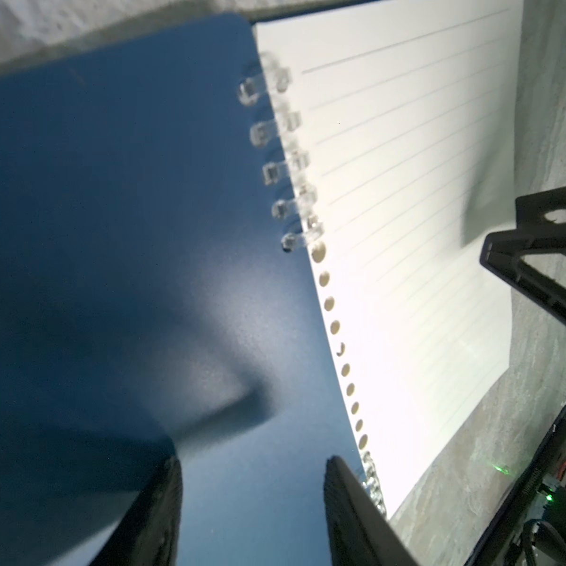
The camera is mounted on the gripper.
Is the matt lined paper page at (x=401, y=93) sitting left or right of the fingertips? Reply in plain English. Compared with the jaws, the matt lined paper page at (x=401, y=93) is off to the right.
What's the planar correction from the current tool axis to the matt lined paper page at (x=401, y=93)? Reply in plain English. The alignment correction needed for the matt lined paper page at (x=401, y=93) in the gripper's own frame is 54mm right and 95mm up.
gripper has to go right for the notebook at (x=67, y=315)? no
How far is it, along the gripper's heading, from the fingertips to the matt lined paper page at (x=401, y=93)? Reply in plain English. In the pointing direction, the distance still to close between the jaws and the matt lined paper page at (x=401, y=93) is 70mm.
